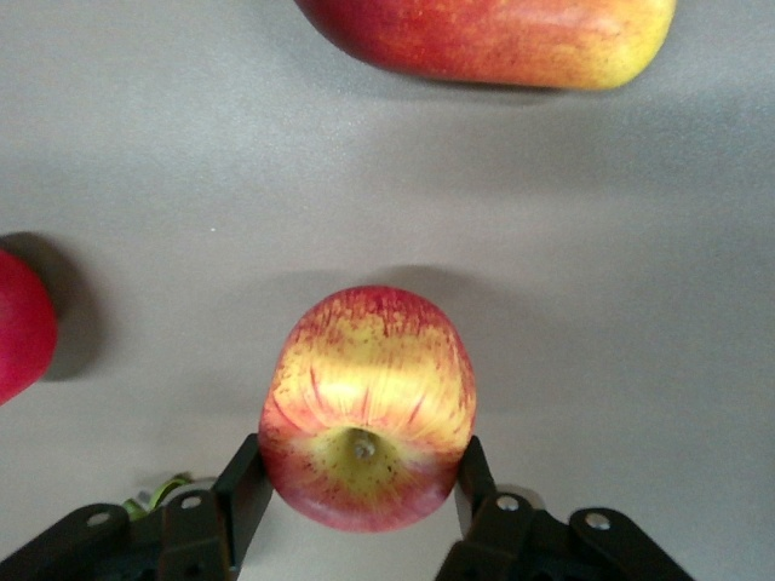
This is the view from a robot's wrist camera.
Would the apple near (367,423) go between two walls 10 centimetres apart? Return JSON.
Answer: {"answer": true}
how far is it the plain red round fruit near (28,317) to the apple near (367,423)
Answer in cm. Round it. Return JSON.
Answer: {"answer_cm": 16}
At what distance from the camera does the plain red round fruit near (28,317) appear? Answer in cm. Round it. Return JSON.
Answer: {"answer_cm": 19}
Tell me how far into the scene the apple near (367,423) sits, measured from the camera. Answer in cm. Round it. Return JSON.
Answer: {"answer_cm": 13}
